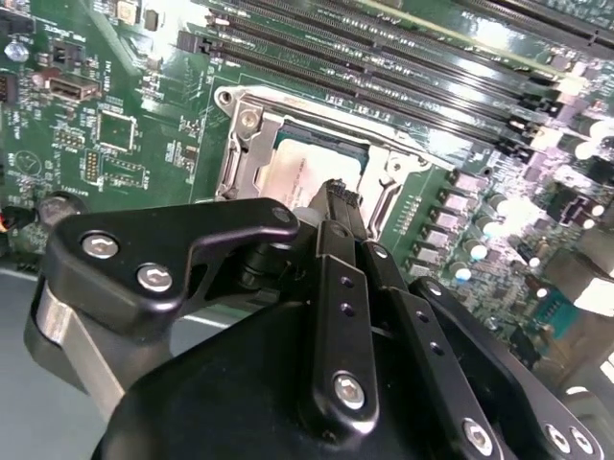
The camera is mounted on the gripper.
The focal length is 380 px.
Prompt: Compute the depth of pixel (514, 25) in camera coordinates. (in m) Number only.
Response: 0.151

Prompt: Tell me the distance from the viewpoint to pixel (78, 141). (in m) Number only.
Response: 0.176

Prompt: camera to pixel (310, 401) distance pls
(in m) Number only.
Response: 0.062

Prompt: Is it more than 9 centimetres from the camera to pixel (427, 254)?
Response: Yes.

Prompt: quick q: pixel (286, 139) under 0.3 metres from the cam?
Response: Yes.

